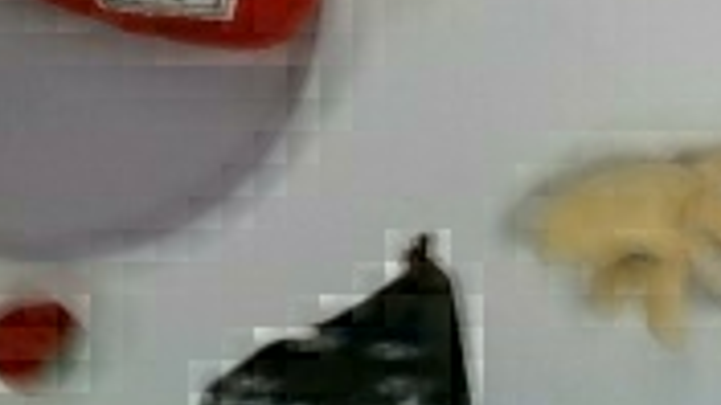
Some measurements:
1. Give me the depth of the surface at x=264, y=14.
Somewhere near 0.534 m.
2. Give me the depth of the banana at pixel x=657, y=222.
Somewhere near 0.594 m.
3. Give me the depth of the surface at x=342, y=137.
Somewhere near 0.588 m.
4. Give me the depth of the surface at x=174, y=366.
Somewhere near 0.603 m.
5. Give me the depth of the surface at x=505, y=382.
Somewhere near 0.599 m.
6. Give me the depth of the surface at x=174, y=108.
Somewhere near 0.585 m.
